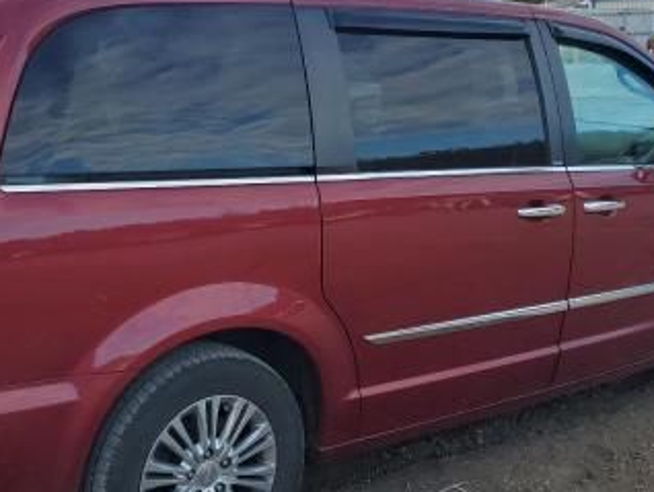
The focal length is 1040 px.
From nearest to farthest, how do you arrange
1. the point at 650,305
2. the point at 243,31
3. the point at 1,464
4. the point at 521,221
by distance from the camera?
the point at 1,464, the point at 243,31, the point at 521,221, the point at 650,305

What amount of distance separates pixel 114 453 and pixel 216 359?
41 cm

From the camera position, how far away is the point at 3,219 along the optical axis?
2551 millimetres

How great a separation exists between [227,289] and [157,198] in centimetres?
35

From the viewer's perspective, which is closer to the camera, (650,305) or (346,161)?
(346,161)

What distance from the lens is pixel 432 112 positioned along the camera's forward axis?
3.63 m

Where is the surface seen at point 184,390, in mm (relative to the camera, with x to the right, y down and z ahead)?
(-410, 412, 2940)

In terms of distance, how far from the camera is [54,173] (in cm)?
268

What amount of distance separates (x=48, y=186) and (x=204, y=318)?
23.2 inches

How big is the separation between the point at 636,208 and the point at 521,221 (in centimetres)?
75

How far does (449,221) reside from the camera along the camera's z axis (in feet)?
11.7

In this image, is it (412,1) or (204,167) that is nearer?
(204,167)

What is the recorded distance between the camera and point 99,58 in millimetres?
2829

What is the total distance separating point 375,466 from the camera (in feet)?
13.6

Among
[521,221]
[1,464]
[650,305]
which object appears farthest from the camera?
[650,305]

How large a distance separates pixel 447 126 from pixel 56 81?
1485 mm

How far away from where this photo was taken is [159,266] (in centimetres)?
284

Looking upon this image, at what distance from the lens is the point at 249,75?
3.15 metres

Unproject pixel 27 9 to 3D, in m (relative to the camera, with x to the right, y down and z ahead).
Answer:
(-0.79, -0.63, 2.71)

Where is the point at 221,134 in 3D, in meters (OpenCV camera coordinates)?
(-0.31, -0.33, 3.05)

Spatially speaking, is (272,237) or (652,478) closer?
(272,237)

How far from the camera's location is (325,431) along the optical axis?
11.3ft

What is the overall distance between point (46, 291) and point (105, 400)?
14.1 inches
